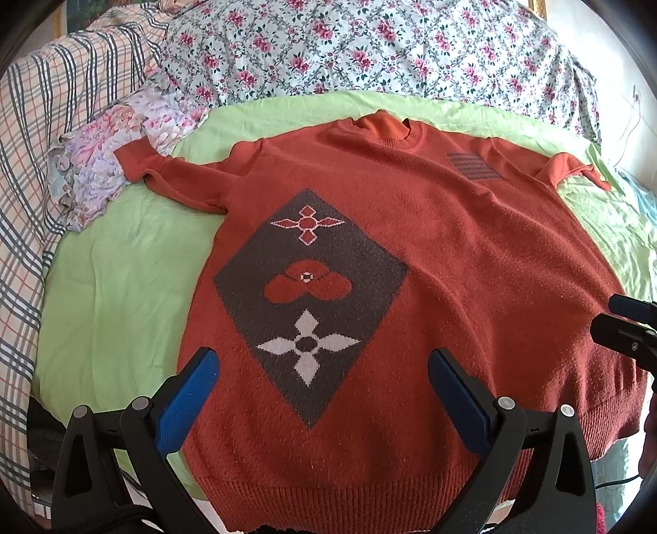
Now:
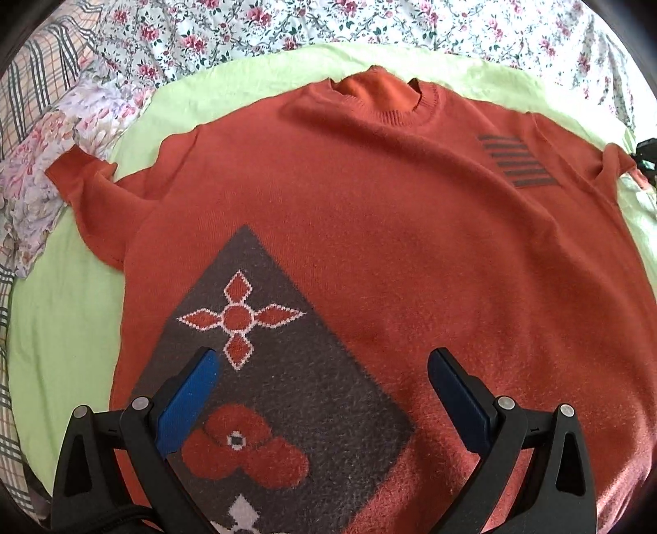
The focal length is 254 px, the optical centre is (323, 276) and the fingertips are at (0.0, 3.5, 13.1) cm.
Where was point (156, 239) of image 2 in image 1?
[248, 191]
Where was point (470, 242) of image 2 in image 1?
[434, 201]
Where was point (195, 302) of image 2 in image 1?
[281, 216]
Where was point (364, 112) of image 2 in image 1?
[373, 139]
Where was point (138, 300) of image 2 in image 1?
[239, 216]
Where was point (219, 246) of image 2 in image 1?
[293, 194]
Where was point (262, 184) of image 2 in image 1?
[315, 170]
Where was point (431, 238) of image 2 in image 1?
[411, 198]
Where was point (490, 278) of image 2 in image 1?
[447, 216]
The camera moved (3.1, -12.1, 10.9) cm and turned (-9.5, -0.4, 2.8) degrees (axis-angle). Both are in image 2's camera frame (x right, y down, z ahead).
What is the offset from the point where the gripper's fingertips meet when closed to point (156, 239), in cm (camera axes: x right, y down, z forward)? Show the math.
Match in image 1: (248, 191)
Lens distortion: large, but it has little effect on this depth
Without the rotation = (248, 191) rotated by (9.5, 0.4, -2.8) degrees = (239, 145)
Shift in y = 145 − 239 = -94 px
Pixels from centre = 145 − 276 = -131 px
Depth = (focal length × move down − pixels from centre × move ahead) ÷ shift = (254 × (-12.1) − (-131) × 10.9) ÷ (-94) = (-3073.4 − (-1427.9)) ÷ (-94) = -1645.5 ÷ (-94) = 17.5 cm
Right of the camera ≈ -13.9 cm
Down from the camera ≈ -3.0 cm
From the fingertips = (right, down, depth) − fingertips = (-13.9, -3.0, 17.5) − (0.0, 3.5, 13.1) = (-13.9, -6.5, 4.4) cm
Between the fingers? no
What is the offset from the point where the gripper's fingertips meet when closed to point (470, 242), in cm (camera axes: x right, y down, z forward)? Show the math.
Match in image 1: (434, 201)
Lens distortion: too large to triangulate
Depth ≈ 15.0 cm
Right of the camera ≈ 9.9 cm
Down from the camera ≈ -2.2 cm
From the fingertips = (right, down, depth) − fingertips = (9.9, -2.2, 15.0) − (0.0, 3.5, 13.1) = (9.9, -5.7, 1.9) cm
Between the fingers? no
